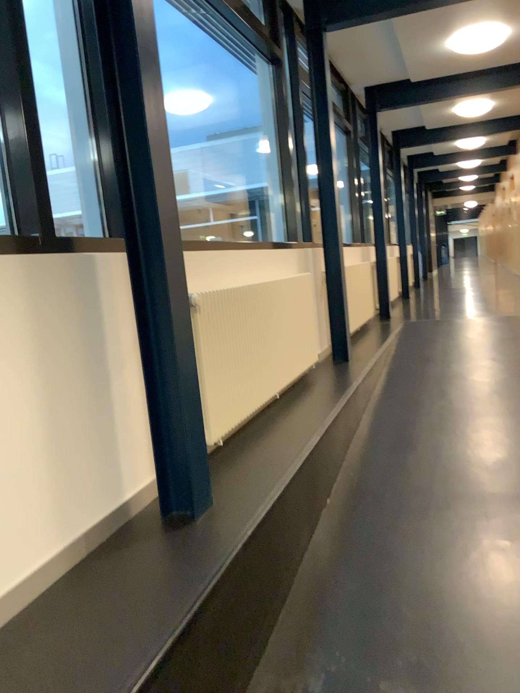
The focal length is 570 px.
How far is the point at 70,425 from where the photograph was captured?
197 centimetres

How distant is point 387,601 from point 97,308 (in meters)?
1.63

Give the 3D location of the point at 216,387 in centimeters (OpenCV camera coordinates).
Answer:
(-21, 24, 289)

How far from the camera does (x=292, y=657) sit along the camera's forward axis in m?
2.07

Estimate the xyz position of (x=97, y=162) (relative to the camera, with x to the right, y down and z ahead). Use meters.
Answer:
(-0.68, -0.74, 2.42)

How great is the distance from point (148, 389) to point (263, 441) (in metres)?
1.07

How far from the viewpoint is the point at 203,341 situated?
2.78 metres

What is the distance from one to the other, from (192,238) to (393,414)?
2149 millimetres

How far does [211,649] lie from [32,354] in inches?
41.2

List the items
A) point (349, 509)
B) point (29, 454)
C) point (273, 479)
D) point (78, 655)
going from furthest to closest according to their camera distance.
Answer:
point (349, 509)
point (273, 479)
point (29, 454)
point (78, 655)

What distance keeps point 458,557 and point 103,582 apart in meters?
1.56

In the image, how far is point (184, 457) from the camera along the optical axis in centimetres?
219

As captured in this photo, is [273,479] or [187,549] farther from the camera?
[273,479]

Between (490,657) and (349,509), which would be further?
(349,509)

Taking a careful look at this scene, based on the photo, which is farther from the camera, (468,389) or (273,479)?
(468,389)

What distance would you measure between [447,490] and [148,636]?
207 centimetres

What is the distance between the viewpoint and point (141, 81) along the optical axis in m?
2.01

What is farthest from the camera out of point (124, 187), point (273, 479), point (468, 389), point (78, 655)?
point (468, 389)

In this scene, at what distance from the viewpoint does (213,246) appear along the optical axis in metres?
3.22

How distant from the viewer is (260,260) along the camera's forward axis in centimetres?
399

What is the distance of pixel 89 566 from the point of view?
191 centimetres

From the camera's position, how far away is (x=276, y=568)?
231cm

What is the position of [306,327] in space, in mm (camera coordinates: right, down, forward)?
(369, -89, 4484)
